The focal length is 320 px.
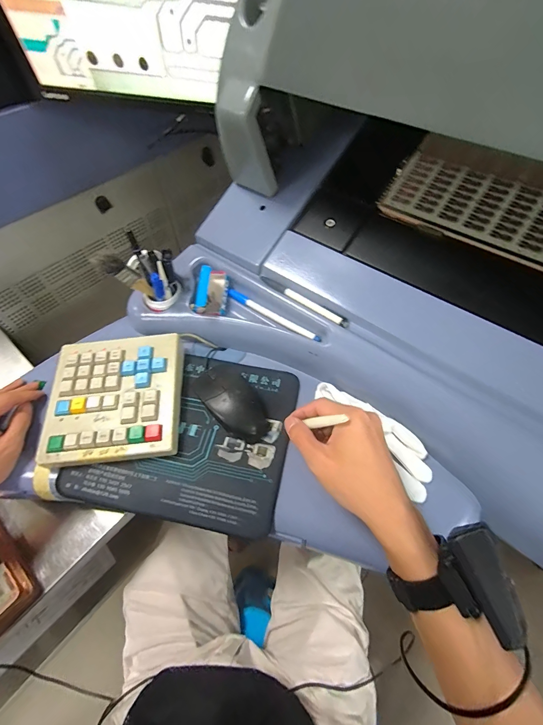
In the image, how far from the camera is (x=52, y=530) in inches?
17.81

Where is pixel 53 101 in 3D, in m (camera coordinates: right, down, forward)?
(-0.352, -0.421, 0.518)

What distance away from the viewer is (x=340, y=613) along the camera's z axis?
0.439 meters

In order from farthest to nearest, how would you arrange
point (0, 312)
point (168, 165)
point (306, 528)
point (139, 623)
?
point (168, 165)
point (0, 312)
point (139, 623)
point (306, 528)

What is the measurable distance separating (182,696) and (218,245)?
0.559 metres

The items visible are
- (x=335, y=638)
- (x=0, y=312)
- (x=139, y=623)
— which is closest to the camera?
(x=335, y=638)

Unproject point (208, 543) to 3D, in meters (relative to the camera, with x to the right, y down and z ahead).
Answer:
(-0.105, 0.301, 0.533)

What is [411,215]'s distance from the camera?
39.8 centimetres

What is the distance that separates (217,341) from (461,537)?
35.6cm

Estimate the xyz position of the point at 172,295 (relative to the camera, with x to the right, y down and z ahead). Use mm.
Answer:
(-139, -94, 450)

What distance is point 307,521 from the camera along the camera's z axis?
0.347m

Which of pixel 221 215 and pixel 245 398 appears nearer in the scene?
pixel 245 398

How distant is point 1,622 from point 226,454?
32.5 centimetres

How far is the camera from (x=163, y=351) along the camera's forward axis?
0.425 metres

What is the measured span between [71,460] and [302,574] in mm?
360

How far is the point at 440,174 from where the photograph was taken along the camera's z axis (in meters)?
0.400

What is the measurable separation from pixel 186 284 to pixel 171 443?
222 mm

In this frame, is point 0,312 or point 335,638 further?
point 0,312

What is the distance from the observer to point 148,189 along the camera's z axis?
830 mm

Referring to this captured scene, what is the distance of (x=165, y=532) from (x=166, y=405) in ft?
0.905

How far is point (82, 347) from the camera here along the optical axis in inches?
16.88

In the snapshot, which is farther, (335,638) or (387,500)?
(335,638)

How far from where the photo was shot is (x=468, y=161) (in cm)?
39.3
